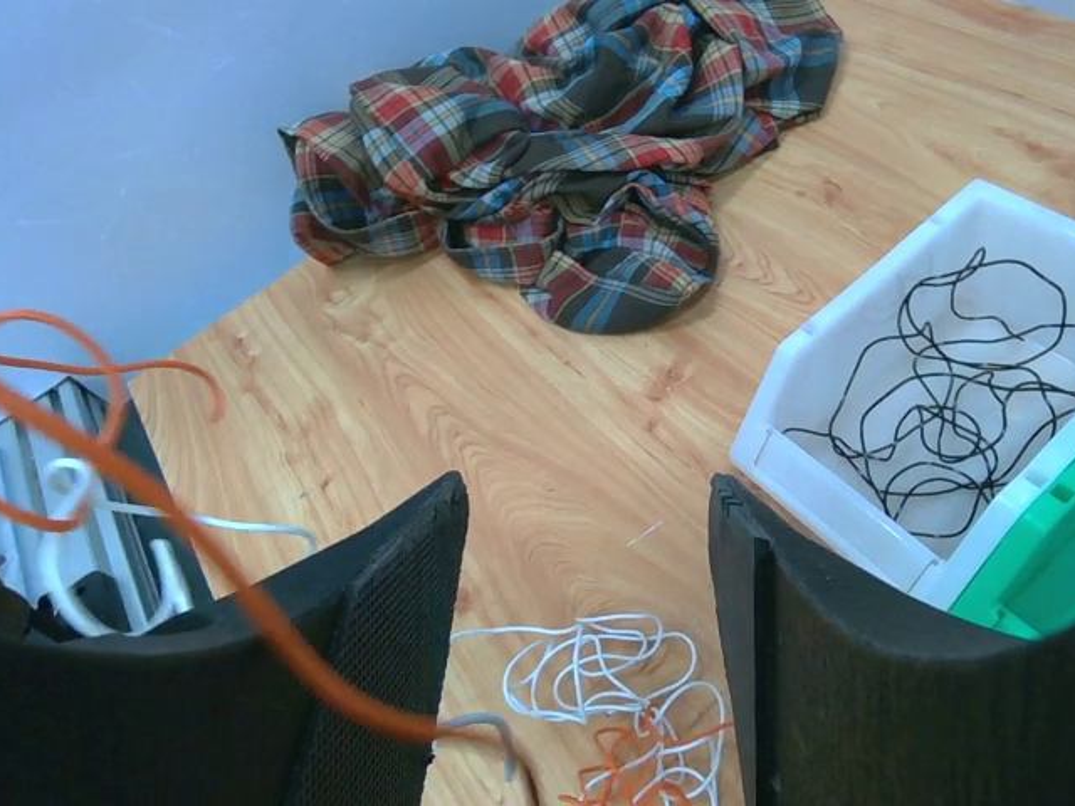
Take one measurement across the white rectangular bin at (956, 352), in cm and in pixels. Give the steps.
Real size ≈ 12.0 cm
Edges: (867, 271), (1072, 458)
Apparent size = sqrt((1072 - 867)^2 + (458 - 271)^2) = 277 px
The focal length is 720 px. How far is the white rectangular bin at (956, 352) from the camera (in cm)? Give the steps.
Depth = focal length * real size / apparent size = 720 * 12.0 / 277 = 31.2 cm
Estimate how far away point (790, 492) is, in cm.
33.6
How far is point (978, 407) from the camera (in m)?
0.367
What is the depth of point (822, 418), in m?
0.359
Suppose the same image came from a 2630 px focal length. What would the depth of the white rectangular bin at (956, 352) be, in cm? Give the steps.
Depth = focal length * real size / apparent size = 2630 * 12.0 / 277 = 113.9 cm
